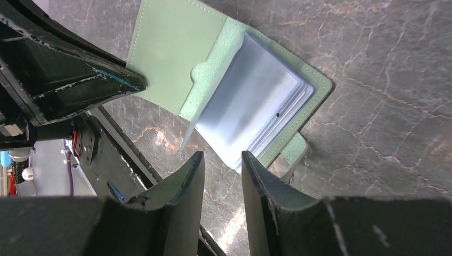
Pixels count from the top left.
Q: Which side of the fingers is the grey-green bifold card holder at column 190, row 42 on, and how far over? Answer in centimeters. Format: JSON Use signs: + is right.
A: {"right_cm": -2.6}
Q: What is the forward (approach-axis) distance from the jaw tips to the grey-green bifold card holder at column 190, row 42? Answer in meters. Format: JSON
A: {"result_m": 0.084}
